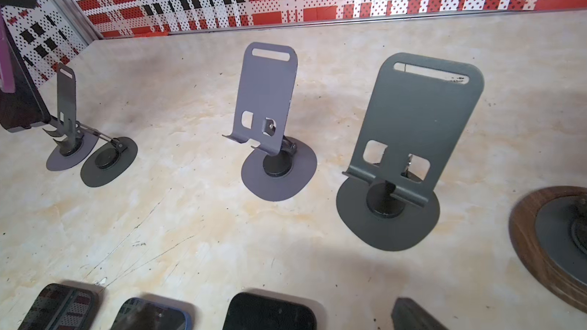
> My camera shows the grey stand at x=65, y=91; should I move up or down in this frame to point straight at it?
Up.
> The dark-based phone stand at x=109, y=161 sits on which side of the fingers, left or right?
Left.
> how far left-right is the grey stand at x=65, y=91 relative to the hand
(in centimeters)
Left: 24 cm.
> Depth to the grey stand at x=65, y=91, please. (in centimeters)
29 cm.
